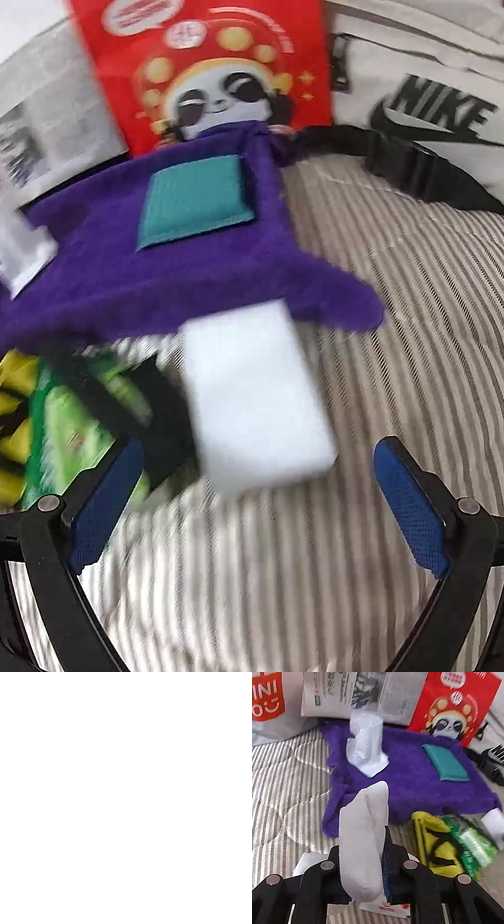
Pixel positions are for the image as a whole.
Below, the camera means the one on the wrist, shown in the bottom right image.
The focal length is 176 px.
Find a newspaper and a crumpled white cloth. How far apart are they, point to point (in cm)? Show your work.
Newspaper: at (364, 679), depth ~ 31.0 cm
Crumpled white cloth: at (367, 743), depth ~ 28.8 cm
Gap across the image ~ 14.6 cm
Depth gap = 31.0 - 28.8 = 2.2 cm
Distance = sqrt(gap across the image**2 + depth gap**2) = sqrt(14.6**2 + 2.2**2) = 14.8 cm
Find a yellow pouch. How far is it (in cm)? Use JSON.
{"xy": [430, 844], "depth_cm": 21.3}
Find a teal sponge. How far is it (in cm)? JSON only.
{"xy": [445, 762], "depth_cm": 37.8}
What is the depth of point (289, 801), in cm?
23.8
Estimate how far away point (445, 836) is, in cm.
23.2
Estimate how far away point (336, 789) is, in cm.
21.3
